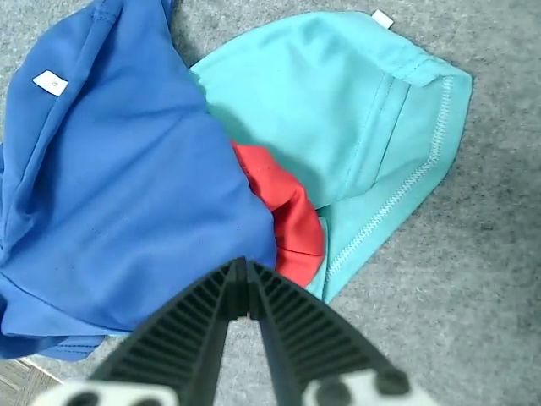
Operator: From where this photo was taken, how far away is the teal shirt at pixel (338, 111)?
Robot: 22.3 cm
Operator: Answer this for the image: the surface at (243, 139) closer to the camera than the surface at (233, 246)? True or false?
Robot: false
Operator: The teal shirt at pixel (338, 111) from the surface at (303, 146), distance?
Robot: 2.9 cm
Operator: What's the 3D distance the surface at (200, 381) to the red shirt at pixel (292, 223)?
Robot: 12.4 cm
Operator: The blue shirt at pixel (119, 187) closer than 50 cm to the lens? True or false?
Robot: true
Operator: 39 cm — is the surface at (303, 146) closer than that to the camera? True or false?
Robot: true
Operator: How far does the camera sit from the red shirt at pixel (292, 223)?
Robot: 20.2 cm
